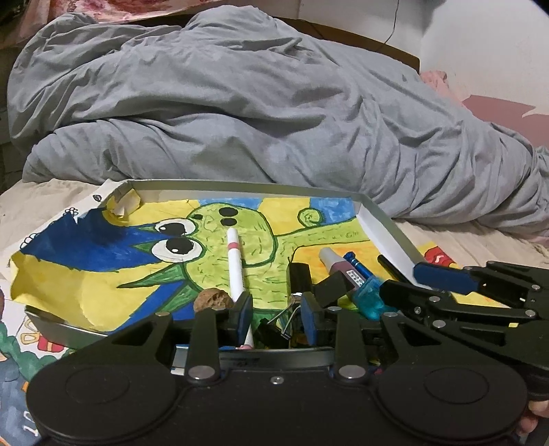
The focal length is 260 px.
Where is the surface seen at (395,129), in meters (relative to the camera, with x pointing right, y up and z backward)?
(0.216, 0.199, -0.411)

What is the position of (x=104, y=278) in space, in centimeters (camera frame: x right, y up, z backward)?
(-15.4, -3.7, -18.8)

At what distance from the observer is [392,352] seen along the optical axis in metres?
0.069

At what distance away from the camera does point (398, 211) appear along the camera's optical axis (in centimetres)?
36.1

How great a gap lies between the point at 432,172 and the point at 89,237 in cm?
48.4

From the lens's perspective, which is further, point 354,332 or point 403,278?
point 403,278

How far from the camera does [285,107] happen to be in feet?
1.232

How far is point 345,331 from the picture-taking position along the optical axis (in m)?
0.082

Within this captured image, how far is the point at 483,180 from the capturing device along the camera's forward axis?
1.114 ft

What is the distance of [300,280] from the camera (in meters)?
0.210

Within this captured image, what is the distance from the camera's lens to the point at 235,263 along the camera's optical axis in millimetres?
229

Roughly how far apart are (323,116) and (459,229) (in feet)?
1.045

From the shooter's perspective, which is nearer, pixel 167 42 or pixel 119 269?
pixel 119 269

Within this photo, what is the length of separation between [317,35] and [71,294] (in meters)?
1.247

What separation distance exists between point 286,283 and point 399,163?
0.280 m

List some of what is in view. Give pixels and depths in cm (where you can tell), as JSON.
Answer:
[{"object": "tray", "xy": [384, 223], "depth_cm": 31.2}, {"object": "clip", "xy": [275, 329], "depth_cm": 17.3}, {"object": "grey duvet", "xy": [240, 113], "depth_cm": 36.1}, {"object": "blue bottle", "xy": [369, 297]}]

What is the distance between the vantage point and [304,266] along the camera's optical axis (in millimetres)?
226

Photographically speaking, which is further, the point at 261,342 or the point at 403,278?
the point at 403,278
